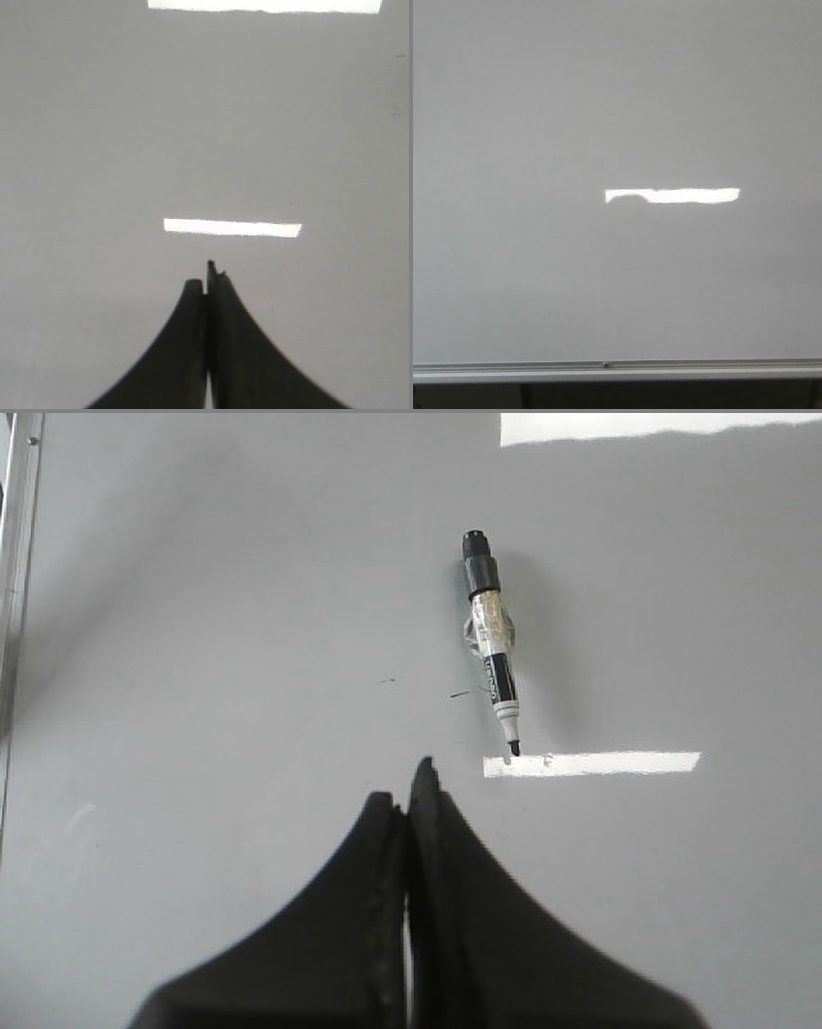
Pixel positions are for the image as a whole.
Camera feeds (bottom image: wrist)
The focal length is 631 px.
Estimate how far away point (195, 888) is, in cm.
36.1
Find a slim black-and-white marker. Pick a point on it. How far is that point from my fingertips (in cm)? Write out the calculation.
Where the fingertips would meet: pixel (409, 874), depth ≈ 11.6 cm
Slim black-and-white marker: pixel (490, 644), depth ≈ 35.8 cm
Forward = object depth − fingertip depth = 35.8 − 11.6 = 24.2 cm
Right of the fingertips ≈ 4.5 cm
Down from the fingertips ≈ -6.2 cm
Total distance = √(forward² + right² + down²) = √(24.2² + 4.5² + (-6.2)²) = 25.4 cm
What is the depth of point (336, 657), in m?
0.39
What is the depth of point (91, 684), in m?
0.38
